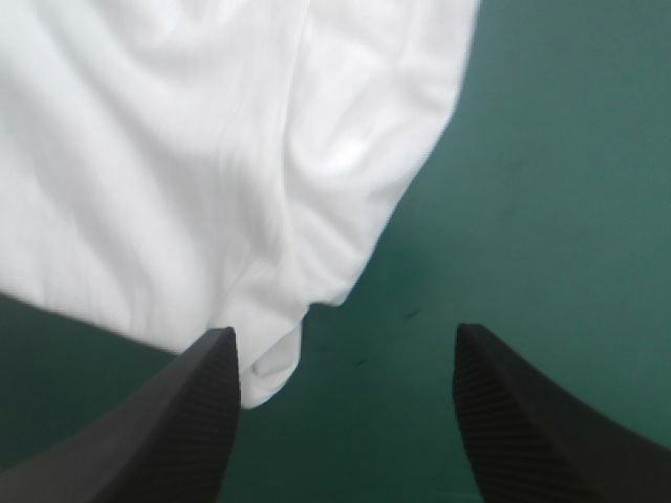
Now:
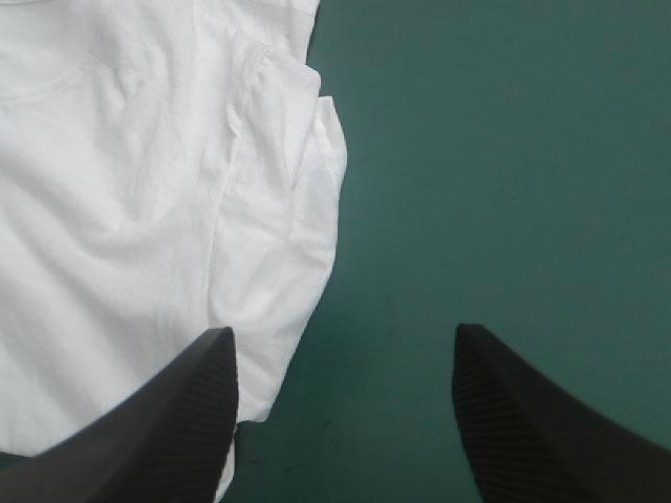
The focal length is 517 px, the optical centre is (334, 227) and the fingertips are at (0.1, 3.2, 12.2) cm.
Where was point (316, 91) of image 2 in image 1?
out of view
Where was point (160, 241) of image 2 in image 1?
[227, 51]
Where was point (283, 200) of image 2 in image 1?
[397, 5]
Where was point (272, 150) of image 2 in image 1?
out of view
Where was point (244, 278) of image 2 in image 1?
[334, 115]
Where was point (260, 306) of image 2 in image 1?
[351, 157]
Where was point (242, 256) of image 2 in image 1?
[333, 83]
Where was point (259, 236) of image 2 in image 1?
[358, 56]
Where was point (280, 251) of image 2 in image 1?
[383, 83]
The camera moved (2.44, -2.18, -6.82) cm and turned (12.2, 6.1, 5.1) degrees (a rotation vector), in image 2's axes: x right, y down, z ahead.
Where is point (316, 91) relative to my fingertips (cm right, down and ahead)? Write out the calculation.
Match in image 1: out of view, so can't triangulate
Estimated depth ≈ 31.1 cm
Right of the camera = (x − centre x) × depth / focal length = (316 − 334) × 31.1 / 517 = -1.1 cm
Down from the camera = (y − centre y) × depth / focal length = (91 − 227) × 31.1 / 517 = -8.2 cm
Offset = (right, down, depth) − fingertips = (-1.1, -8.2, 31.1) − (0.1, 3.2, 12.2) = (-1.2, -11.4, 18.9) cm
Between the fingers? no
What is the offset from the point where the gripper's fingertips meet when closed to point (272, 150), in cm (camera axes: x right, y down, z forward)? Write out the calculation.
Match in image 1: out of view, so can't triangulate
Estimated depth ≈ 29.8 cm
Right of the camera = (x − centre x) × depth / focal length = (272 − 334) × 29.8 / 517 = -3.6 cm
Down from the camera = (y − centre y) × depth / focal length = (150 − 227) × 29.8 / 517 = -4.4 cm
Offset = (right, down, depth) − fingertips = (-3.6, -4.4, 29.8) − (0.1, 3.2, 12.2) = (-3.7, -7.6, 17.6) cm
Between the fingers? no
